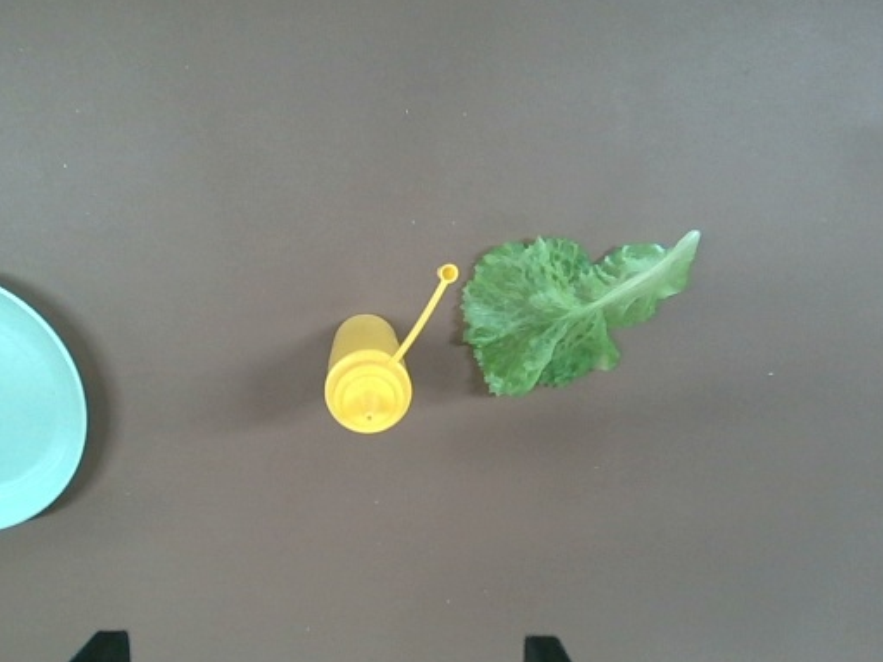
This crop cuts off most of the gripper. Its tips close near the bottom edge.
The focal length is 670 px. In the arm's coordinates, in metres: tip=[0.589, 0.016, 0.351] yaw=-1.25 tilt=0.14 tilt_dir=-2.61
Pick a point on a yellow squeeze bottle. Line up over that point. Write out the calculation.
Yellow squeeze bottle: pixel (367, 391)
Spot straight below the gripper: (342, 425)
Error right in the picture ≈ 0.013 m
Error up in the picture ≈ 0.018 m
Picture right, in the arm's axes = (cos(yaw), sin(yaw)) = (cos(-1.25), sin(-1.25)) = (0.315, -0.949)
Picture up, in the arm's axes = (-sin(yaw), cos(yaw)) = (0.949, 0.315)
Move = error right × picture right + error up × picture up = 0.013 × (0.315, -0.949) + 0.018 × (0.949, 0.315) = (0.021, -0.007) m
New position = tip + move = (0.589, 0.016) + (0.021, -0.007) = (0.610, 0.009) m
Length of the move = √(0.021² + (-0.007)²) = 0.022 m
Lined up already (within 0.02 m)? 0.022 ≥ 0.02, so no
